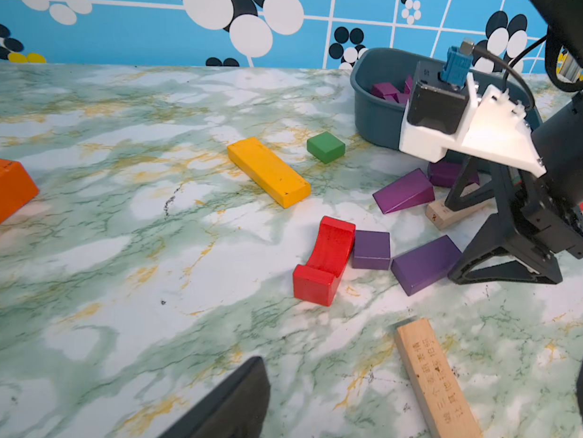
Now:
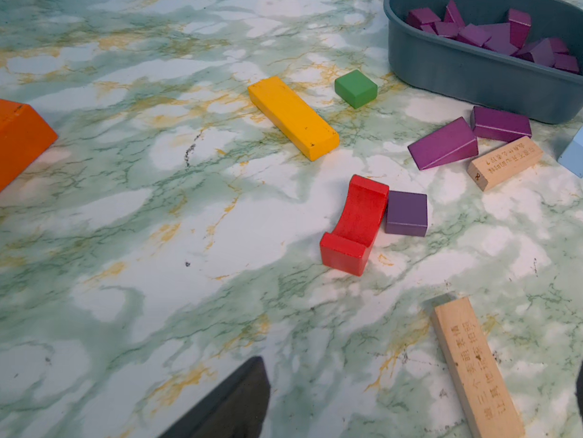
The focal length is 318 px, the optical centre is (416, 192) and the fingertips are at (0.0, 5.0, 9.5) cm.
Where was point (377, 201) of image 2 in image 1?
[345, 238]
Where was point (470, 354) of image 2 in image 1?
[430, 366]
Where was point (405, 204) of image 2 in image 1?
[371, 243]
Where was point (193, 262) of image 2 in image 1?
[169, 300]
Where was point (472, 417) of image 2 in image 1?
[433, 424]
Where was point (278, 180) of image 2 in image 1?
[253, 225]
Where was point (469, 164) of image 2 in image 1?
[427, 208]
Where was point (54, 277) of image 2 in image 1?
[26, 320]
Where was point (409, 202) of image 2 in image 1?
[374, 241]
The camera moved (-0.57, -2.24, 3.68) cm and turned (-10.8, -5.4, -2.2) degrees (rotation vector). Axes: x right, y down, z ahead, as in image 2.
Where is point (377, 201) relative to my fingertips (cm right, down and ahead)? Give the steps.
Match in image 1: (345, 238)
Lens distortion: small, but non-square pixels can throw off triangulation
Depth ≈ 23.1 cm
Right of the camera = (x − centre x) × depth ÷ focal length = (377 − 416) × 23.1 ÷ 318 = -2.8 cm
Down from the camera = (y − centre y) × depth ÷ focal length = (201 − 192) × 23.1 ÷ 318 = 0.7 cm
Offset = (right, down, depth) − fingertips = (-2.8, 0.7, 23.1) − (0.0, 5.0, 9.5) = (-2.8, -4.3, 13.6) cm
Between the fingers? no
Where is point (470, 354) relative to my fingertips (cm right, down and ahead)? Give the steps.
Match in image 1: (430, 366)
Lens distortion: small
Corrected for the turn = (430, 366) rotated by (10.8, 5.4, 2.2) degrees = (453, 296)
Parallax in y = 296 − 354 = -58 px
Pixels from centre = 296 − 192 = 104 px
Depth = (focal length × move down − pixels from centre × move ahead) ÷ parallax = (318 × (-2.24) − 104 × 3.68) ÷ (-58) = (-712.32 − 382.72) ÷ (-58) = -1095.04 ÷ (-58) = 18.9 cm
Right of the camera ≈ 3.3 cm
Down from the camera ≈ 9.1 cm
Offset = (right, down, depth) − fingertips = (3.3, 9.1, 18.9) − (0.0, 5.0, 9.5) = (3.3, 4.1, 9.4) cm
Between the fingers? no
